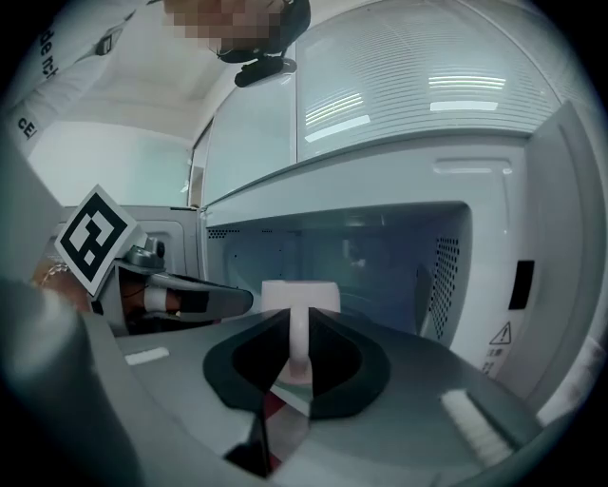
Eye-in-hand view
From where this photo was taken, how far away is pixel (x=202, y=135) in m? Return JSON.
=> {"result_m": 1.62}
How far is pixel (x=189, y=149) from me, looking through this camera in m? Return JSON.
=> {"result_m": 1.86}
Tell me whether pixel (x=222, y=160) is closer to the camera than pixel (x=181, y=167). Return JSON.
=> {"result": true}
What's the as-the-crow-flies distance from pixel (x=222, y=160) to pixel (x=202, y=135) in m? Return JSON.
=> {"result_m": 1.40}
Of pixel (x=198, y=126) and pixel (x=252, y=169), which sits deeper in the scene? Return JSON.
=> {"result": "pixel (x=198, y=126)"}
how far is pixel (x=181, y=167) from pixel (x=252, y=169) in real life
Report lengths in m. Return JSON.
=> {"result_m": 2.21}
